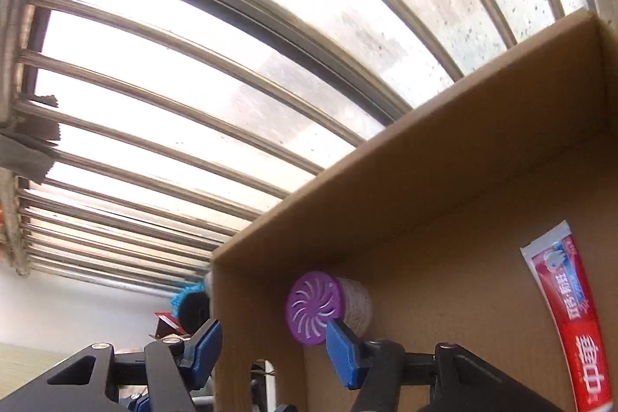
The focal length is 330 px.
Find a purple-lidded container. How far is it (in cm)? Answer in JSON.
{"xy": [319, 298], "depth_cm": 25.2}
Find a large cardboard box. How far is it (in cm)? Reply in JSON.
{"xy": [428, 213], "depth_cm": 23.0}
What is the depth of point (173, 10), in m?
0.34
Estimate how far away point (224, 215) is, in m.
0.84
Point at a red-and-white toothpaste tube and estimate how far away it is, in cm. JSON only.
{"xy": [554, 260], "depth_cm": 14.8}
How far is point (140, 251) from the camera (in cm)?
108.6
